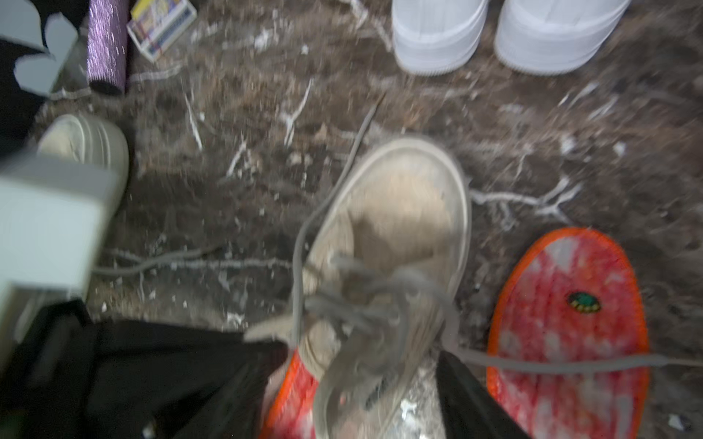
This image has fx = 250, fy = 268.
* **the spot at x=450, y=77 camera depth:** 22.0 cm
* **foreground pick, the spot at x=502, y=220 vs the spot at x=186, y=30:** the spot at x=502, y=220
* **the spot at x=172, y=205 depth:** 27.7 cm
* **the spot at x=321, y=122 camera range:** 24.7 cm
